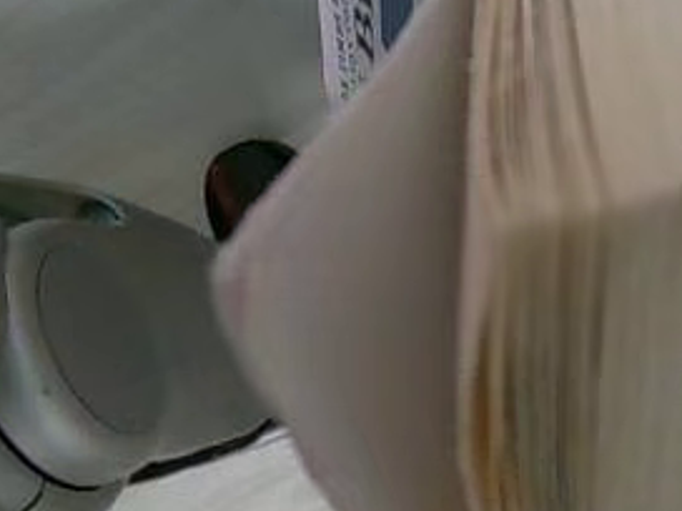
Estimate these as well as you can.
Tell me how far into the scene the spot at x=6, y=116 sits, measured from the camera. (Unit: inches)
Approximately 25 inches
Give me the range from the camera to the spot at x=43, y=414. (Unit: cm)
Approximately 30 centimeters
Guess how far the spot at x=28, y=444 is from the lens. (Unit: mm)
Approximately 306 millimeters
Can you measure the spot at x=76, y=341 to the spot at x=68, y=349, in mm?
Approximately 6 millimeters
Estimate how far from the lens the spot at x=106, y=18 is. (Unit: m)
Approximately 0.63 meters
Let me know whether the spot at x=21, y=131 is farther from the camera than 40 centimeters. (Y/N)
Y
